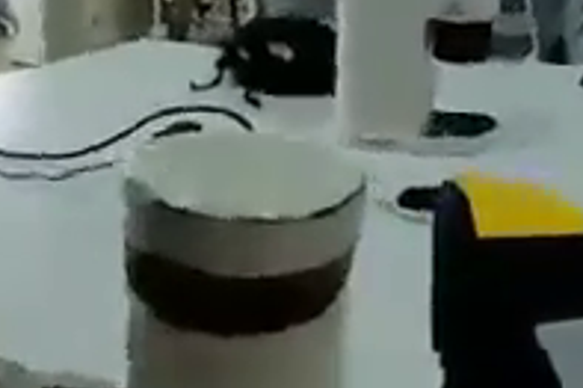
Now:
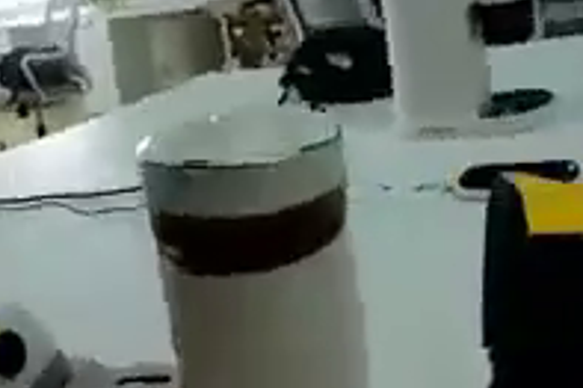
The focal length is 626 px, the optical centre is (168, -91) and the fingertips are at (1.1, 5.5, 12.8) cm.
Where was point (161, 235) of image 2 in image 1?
[134, 274]
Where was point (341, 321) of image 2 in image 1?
[319, 382]
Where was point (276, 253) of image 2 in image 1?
[263, 318]
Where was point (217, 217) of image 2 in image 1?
[204, 271]
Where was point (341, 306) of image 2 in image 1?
[321, 368]
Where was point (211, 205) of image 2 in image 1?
[198, 256]
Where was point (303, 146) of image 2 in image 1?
[313, 210]
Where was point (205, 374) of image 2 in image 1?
out of view
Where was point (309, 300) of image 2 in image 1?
[289, 361]
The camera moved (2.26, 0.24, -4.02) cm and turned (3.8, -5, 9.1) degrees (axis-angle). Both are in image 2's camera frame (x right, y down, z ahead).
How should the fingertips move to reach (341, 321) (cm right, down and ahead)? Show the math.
Match in image 1: (319, 382)
Lens distortion: too large to triangulate
Depth ~ 15.5 cm
Right of the camera ~ 5.3 cm
Down from the camera ~ 12.5 cm
Offset = (right, down, depth) - fingertips = (5.3, 12.5, 15.5) - (1.1, 5.5, 12.8) = (4.2, 7.0, 2.7) cm
Between the fingers? no
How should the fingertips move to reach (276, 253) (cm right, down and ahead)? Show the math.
Match in image 1: (263, 318)
Lens distortion: too large to triangulate
Depth ~ 14.9 cm
Right of the camera ~ 2.9 cm
Down from the camera ~ 9.3 cm
Offset = (right, down, depth) - fingertips = (2.9, 9.3, 14.9) - (1.1, 5.5, 12.8) = (1.8, 3.8, 2.1) cm
Between the fingers? no
